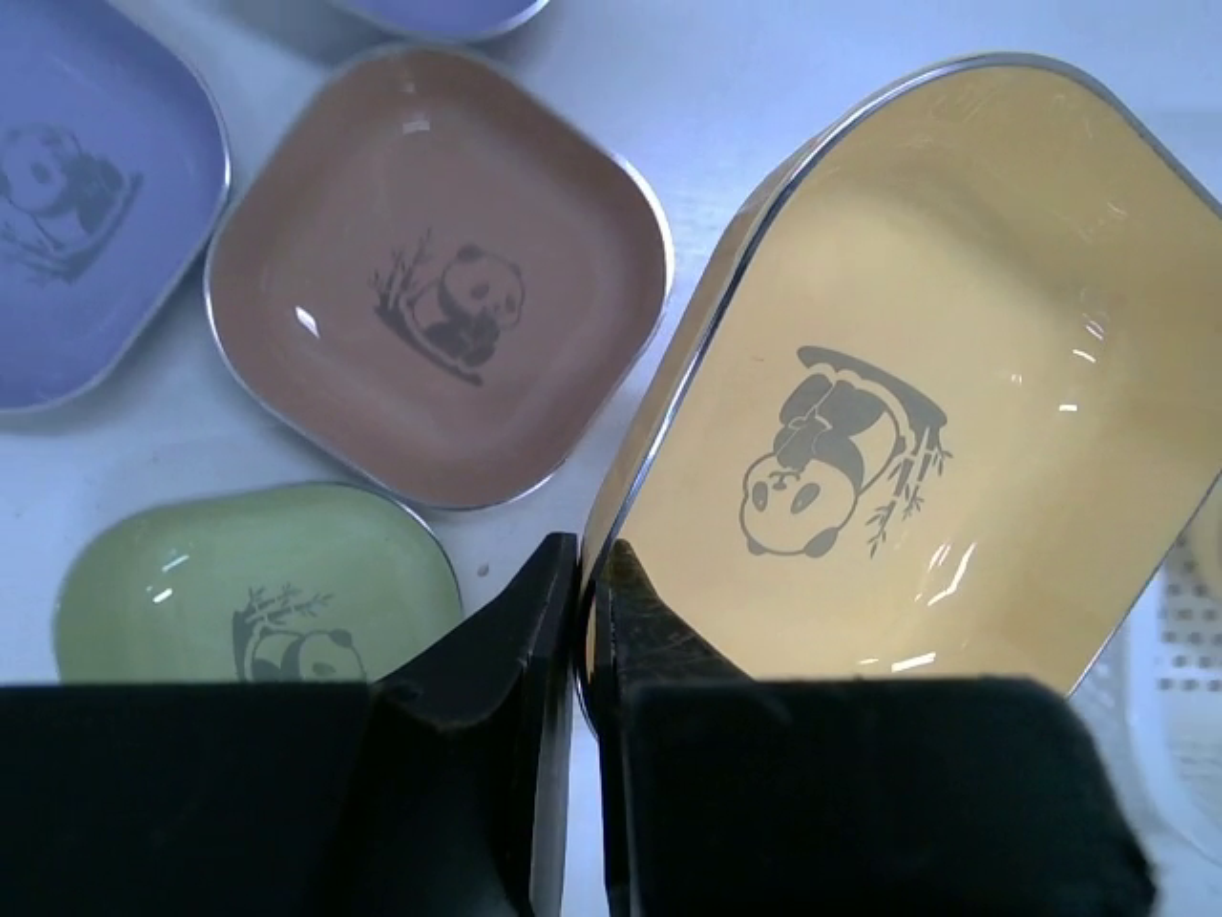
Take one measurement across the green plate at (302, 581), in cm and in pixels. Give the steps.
Physical span ≈ 15.2 cm
Edge pixels: (65, 583), (455, 583)
Apparent span = 455 - 65 = 390 px
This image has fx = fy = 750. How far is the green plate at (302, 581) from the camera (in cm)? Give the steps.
Depth = focal length · physical span / apparent span = 750 · 15.2 / 390 = 29.2 cm
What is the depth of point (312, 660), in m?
0.299
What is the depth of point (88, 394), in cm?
28.6
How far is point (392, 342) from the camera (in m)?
0.292
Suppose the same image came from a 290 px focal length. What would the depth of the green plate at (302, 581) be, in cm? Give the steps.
Depth = focal length · physical span / apparent span = 290 · 15.2 / 390 = 11.3 cm
